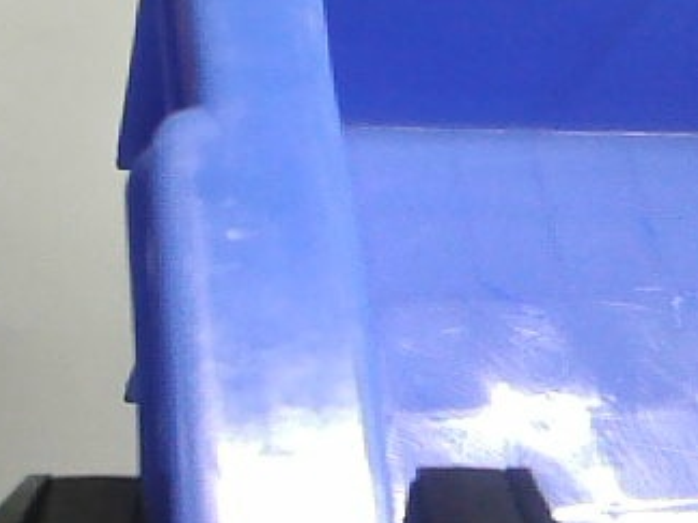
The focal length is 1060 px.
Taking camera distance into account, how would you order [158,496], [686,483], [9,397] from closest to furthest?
[158,496] → [686,483] → [9,397]

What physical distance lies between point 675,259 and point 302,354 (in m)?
0.255

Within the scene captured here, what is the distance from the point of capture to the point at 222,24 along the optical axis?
106mm

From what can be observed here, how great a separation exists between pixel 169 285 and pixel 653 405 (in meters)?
0.234

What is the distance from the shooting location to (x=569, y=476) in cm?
30.5

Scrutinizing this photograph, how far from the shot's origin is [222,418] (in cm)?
9.9

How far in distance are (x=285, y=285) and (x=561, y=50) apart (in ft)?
0.765

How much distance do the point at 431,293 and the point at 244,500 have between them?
0.740ft

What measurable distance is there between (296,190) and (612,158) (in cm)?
24.7

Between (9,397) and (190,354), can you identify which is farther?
(9,397)

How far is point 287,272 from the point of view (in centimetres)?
10.9

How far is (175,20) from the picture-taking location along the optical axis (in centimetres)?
11.3

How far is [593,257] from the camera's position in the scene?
0.327m

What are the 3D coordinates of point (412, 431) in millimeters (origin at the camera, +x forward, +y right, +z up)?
(310, 18, -49)

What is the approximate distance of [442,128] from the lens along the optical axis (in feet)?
1.112

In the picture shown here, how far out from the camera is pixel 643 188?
0.340 meters

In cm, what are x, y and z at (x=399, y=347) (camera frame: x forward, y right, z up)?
(31.6, 1.4, -2.5)

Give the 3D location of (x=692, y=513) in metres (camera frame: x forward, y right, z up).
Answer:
(0.319, 0.097, -0.072)

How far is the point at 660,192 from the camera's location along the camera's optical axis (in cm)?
34.1

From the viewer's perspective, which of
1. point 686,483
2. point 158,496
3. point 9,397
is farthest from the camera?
point 9,397

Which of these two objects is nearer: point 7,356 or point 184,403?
point 184,403

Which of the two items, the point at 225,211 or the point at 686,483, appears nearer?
the point at 225,211

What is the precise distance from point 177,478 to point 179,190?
31mm
